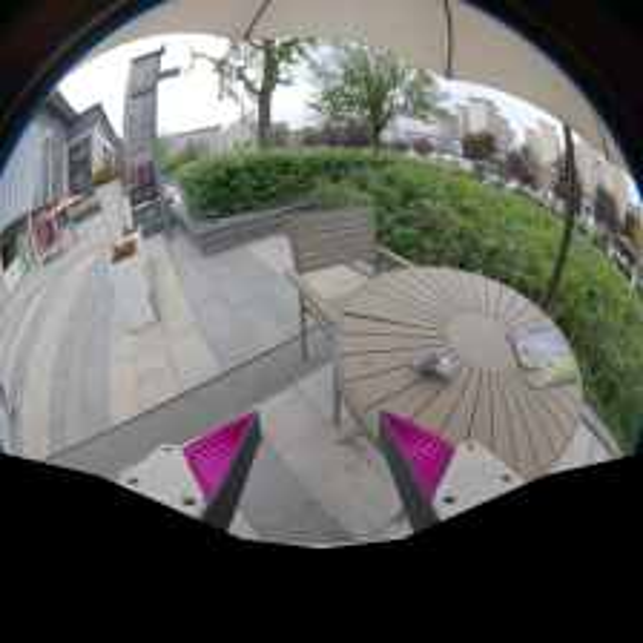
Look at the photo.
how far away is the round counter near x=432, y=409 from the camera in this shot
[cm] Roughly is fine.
About 45 cm
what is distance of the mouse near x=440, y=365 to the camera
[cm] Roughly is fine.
About 50 cm
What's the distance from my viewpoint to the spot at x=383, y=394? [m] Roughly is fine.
About 0.49 m
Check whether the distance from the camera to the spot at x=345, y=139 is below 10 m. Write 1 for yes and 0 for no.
1
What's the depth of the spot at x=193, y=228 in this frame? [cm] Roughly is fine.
About 294 cm
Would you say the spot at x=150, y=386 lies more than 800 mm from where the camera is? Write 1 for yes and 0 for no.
1
